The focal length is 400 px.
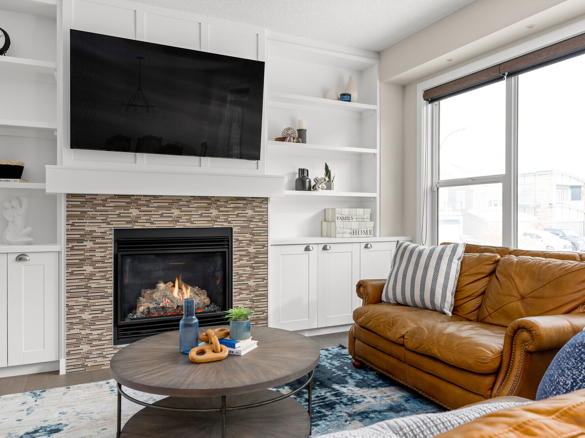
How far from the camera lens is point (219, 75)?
10.9 feet

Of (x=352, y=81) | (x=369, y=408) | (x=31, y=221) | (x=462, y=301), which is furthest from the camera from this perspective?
(x=352, y=81)

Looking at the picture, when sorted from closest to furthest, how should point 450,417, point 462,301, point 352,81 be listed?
point 450,417
point 462,301
point 352,81

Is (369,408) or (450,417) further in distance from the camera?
(369,408)

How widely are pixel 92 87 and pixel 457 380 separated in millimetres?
3056

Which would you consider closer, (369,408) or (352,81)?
(369,408)

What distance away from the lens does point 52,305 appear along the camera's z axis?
294 centimetres

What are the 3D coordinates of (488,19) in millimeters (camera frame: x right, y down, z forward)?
(1490, -1514, 2984)

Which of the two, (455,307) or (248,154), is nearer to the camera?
(455,307)

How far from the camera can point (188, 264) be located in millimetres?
3359

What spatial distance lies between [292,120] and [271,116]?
0.23 meters

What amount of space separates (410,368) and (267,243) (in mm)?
1674

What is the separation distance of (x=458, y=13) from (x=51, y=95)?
335 centimetres

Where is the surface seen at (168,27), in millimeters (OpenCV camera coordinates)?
(-998, -1542, 3250)

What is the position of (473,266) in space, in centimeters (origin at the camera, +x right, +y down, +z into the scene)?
(122, 32, 264)

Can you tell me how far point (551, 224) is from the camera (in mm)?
2875

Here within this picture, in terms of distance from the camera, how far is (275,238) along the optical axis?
3752 millimetres

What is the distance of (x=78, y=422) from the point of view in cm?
215

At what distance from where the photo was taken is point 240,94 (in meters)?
3.42

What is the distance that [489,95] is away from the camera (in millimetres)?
3399

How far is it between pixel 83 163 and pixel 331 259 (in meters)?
2.20

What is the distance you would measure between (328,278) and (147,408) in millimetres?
2076

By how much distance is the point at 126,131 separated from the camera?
3071 millimetres
